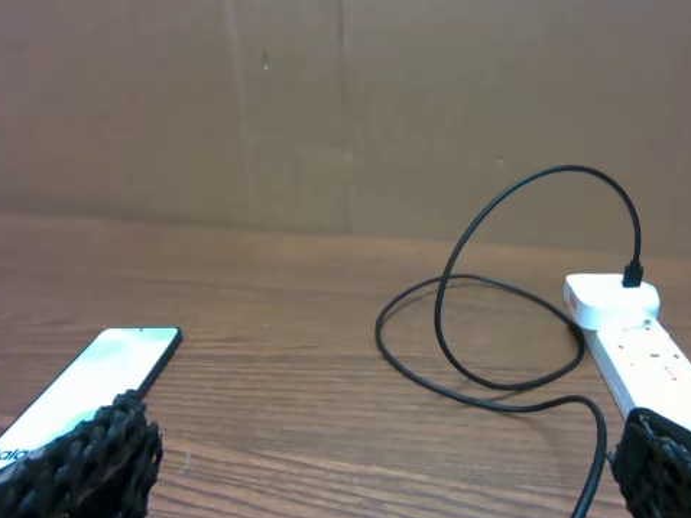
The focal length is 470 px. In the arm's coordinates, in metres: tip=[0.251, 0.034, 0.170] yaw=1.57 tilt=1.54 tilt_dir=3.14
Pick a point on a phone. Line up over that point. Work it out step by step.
Phone: pixel (117, 366)
Spot straight below the gripper: below the picture
Offset right in the picture ~ -0.228 m
Offset up in the picture ~ 0.230 m
Picture right, in the arm's axes = (cos(yaw), sin(yaw)) = (cos(1.57), sin(1.57)) = (0.001, 1.000)
Picture up, in the arm's axes = (-sin(yaw), cos(yaw)) = (-1.000, 0.001)
Move = offset right * picture right + offset up * picture up = -0.228 * (0.001, 1.000) + 0.230 * (-1.000, 0.001) = (-0.230, -0.228) m
Goal = tip + move = (0.251, 0.034) + (-0.230, -0.228) = (0.021, -0.194) m
Length of the move = sqrt((-0.230)**2 + (-0.228)**2) = 0.324 m
Already lined up (within 0.02 m)? 0.324 >= 0.02, so no
